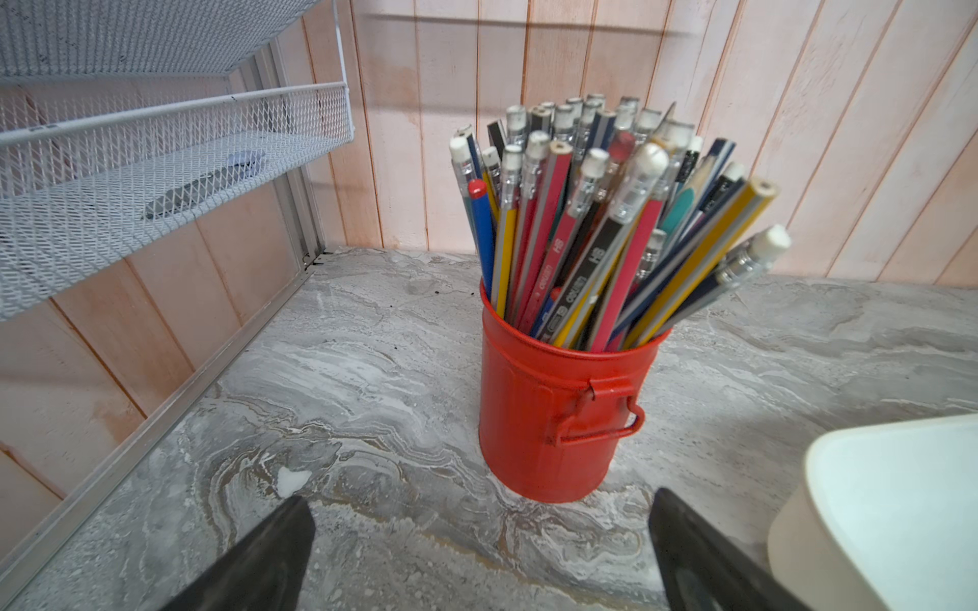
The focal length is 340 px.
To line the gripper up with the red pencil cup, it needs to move 35 mm right.
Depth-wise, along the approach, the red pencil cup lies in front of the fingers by 57 mm.
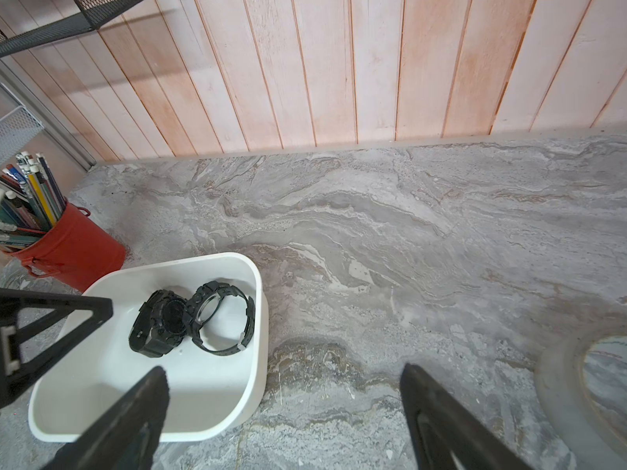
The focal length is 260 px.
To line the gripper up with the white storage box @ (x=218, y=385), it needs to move 78 mm left.
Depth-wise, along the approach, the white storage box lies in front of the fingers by 125 mm.
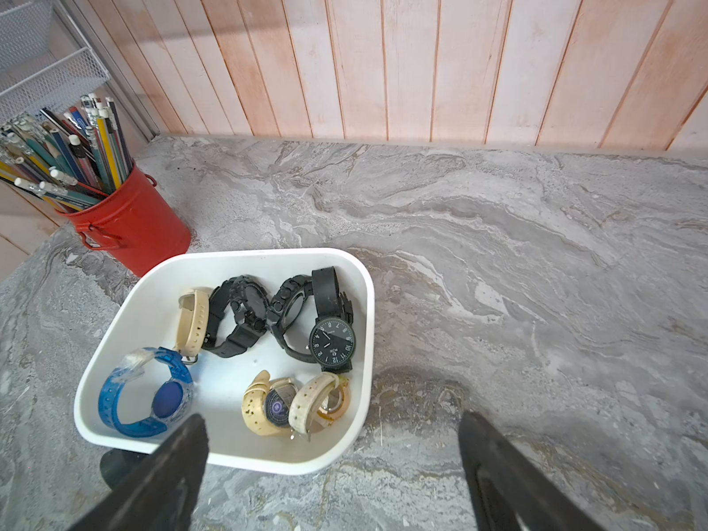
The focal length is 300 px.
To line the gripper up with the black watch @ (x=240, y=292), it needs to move 95 mm left.
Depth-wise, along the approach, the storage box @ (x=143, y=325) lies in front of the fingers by 178 mm.
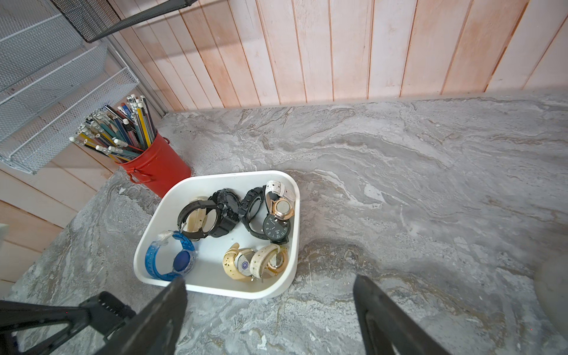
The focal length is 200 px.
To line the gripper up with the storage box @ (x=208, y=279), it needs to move 100 mm left.
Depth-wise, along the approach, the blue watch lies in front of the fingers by 164 mm.
